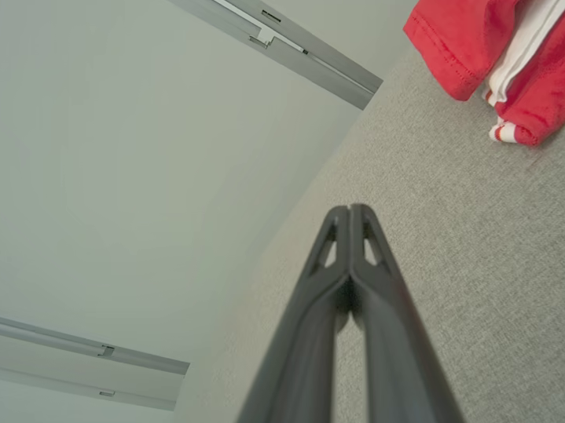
I'd like the distance from the camera to pixel column 530, row 38. I need it in millimetres.
170 mm, roughly.
What is the direct line distance between pixel column 518, row 380 and pixel column 521, row 314? I need it in millimetres.
Roughly 27 mm.
Could you work out the distance between pixel column 411, row 195 and pixel column 530, row 38? I need it in millimetres.
Close to 120 mm.
How distant is pixel column 498, row 206 from pixel column 541, row 198? I need it in millimetres.
They're about 23 mm apart.
Estimate how far from the lens pixel column 498, row 206 is. I need it in millimetres.
Roughly 187 mm.
What is the depth value of pixel column 518, row 380? I need it in millimetres.
Close to 155 mm.
how far away is pixel column 521, row 314 from the camera in this shot
I need it in millimetres.
Pixel column 521, row 314 sits about 161 mm away.
